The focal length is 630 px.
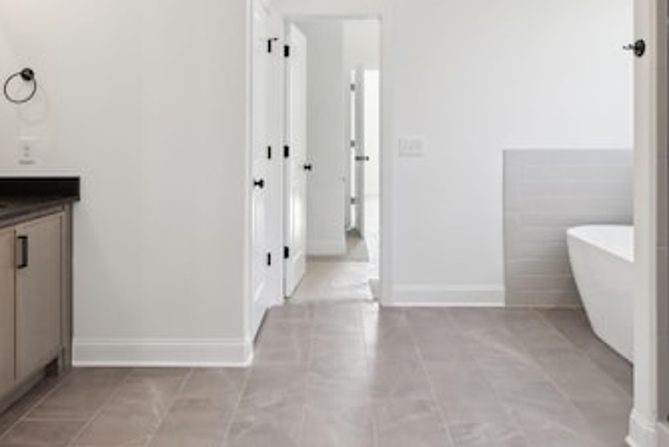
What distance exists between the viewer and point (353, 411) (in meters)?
2.67

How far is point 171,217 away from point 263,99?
0.98 meters

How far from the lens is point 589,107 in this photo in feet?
13.5

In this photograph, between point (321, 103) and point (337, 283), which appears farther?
point (321, 103)

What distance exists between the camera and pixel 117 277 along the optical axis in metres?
3.17

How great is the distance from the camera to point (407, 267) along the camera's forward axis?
13.9ft

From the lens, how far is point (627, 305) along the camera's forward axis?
10.3 ft

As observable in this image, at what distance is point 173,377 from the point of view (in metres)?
3.06

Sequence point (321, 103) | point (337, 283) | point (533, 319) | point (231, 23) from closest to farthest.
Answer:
point (231, 23) → point (533, 319) → point (337, 283) → point (321, 103)

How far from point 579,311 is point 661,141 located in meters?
2.21

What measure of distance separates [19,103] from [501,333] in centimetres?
287

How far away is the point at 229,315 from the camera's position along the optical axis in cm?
319

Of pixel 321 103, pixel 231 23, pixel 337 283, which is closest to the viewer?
pixel 231 23

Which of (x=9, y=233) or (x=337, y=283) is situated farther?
(x=337, y=283)

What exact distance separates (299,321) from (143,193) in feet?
4.33

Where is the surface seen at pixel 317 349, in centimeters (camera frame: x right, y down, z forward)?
(-9, 65, 341)

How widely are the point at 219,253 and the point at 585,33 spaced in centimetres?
279

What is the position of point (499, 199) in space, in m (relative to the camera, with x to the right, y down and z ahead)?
(1.10, -0.17, 4.18)

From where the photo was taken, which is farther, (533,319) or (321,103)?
(321,103)

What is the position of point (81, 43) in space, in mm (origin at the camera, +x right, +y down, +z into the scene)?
(-1259, -897, 3026)

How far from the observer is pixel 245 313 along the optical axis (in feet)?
10.5

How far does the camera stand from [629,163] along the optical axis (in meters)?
4.11

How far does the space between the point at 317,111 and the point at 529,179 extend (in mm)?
2383
